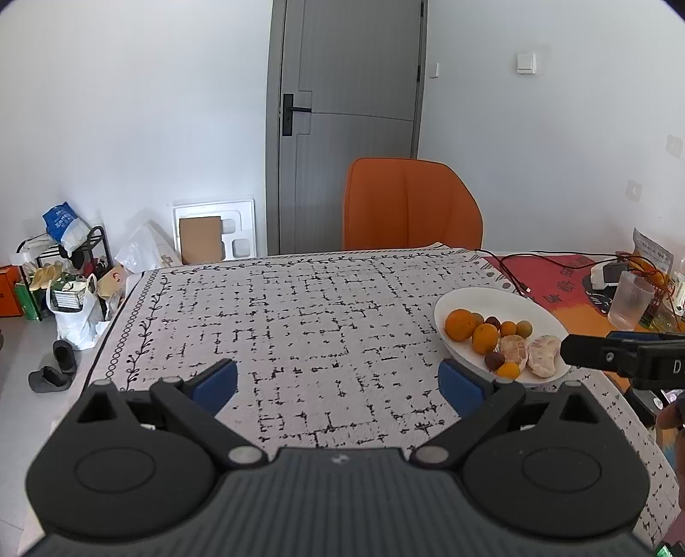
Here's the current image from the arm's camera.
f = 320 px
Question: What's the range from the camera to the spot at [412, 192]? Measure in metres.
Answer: Looks like 0.91 metres.

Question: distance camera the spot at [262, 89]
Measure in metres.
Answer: That's 1.40 metres.

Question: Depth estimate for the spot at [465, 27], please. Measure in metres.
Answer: About 1.08 metres from the camera.

